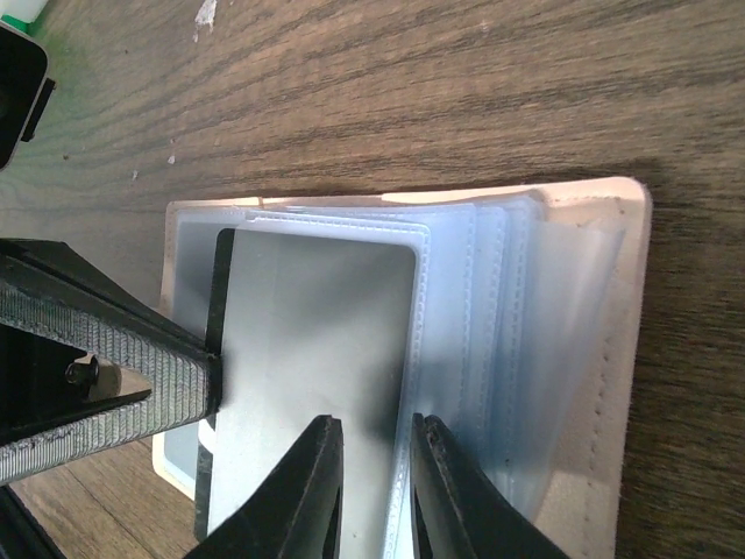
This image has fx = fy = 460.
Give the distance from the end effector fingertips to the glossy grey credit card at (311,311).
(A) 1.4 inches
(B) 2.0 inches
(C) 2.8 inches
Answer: (A) 1.4 inches
